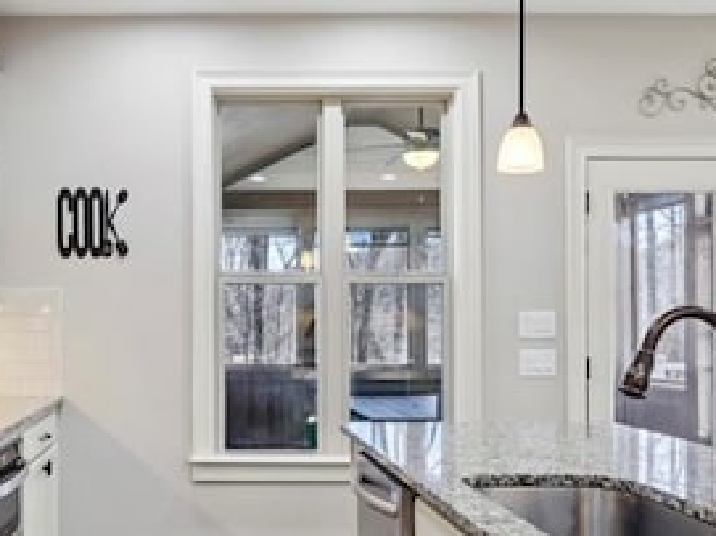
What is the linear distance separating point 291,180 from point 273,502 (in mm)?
1602

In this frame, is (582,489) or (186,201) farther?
(186,201)

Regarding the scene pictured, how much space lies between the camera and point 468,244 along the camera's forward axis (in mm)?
4370

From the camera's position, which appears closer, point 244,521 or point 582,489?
point 582,489

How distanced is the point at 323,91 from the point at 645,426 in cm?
227

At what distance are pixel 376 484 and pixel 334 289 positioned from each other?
6.46 ft

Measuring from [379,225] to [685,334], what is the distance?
1560 millimetres

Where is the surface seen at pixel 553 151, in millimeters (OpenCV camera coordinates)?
(898, -553, 4503)

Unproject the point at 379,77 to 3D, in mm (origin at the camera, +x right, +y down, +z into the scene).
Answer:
(73, -912, 4331)

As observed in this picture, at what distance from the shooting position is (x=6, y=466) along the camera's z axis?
9.07 feet

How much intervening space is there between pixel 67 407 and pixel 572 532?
2.57 meters

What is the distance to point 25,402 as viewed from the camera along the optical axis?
3638mm

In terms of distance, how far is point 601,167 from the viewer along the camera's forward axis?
4.56 metres

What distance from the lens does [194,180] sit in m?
4.12

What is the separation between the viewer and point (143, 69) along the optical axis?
13.5 ft

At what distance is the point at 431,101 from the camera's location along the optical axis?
452 cm

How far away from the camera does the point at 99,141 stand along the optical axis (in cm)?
405

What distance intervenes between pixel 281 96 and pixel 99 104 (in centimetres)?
90

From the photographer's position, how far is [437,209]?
4.54 metres

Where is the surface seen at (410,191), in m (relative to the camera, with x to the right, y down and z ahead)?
(0.24, -0.38, 4.54)

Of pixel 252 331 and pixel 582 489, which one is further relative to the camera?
pixel 252 331
